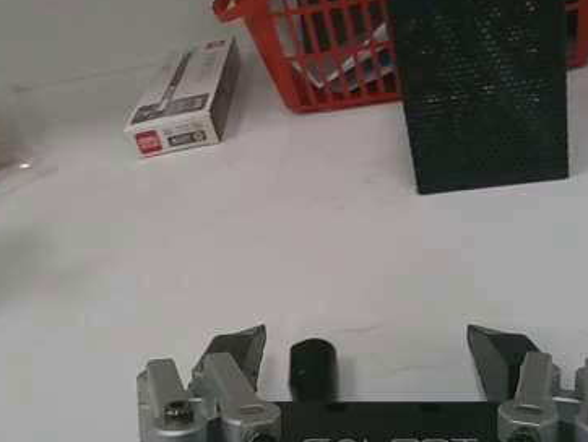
<question>For the log: distance between point (346, 52) and point (296, 160) in centimeters? A rough figure will do. Just the number.</question>
<answer>7</answer>
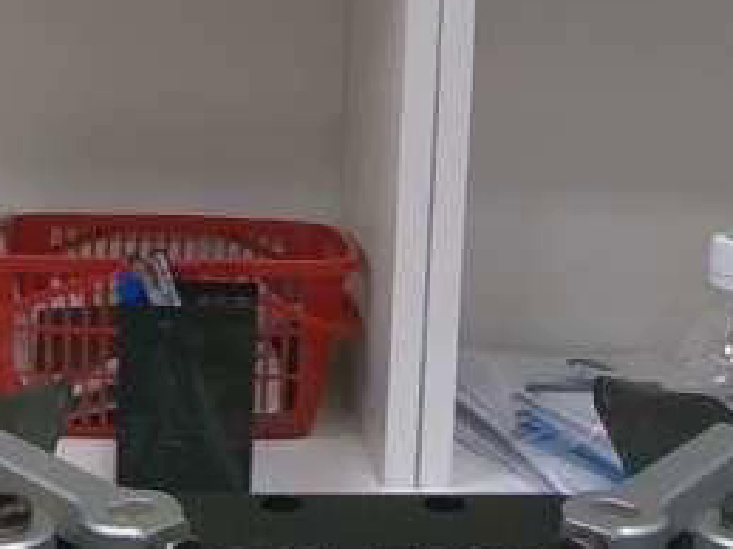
<question>For the log: distance between point (592, 131) and point (406, 343) in centimeters? A rough figure will do. Just the number.</question>
<answer>31</answer>
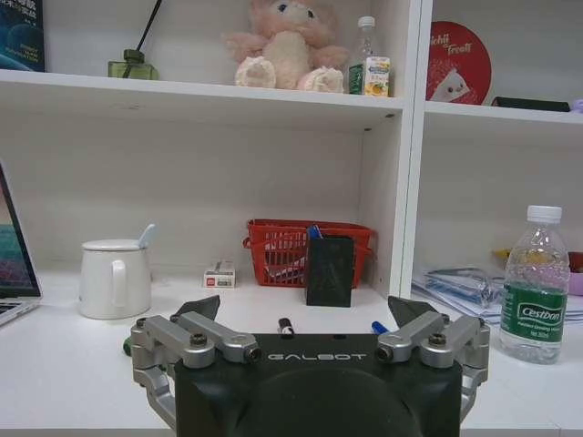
<question>For the log: distance between the bottle at (535, 292) and the shelves at (305, 307) in centimeters? A rough figure will do. Just the number.</question>
<answer>30</answer>
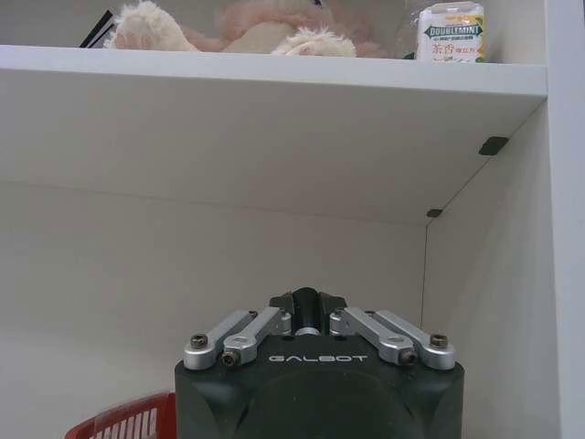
<question>For the log: distance between the gum pack at (454, 32) and point (409, 267) in centimeters? A rough figure will do. Just the number.</question>
<answer>22</answer>
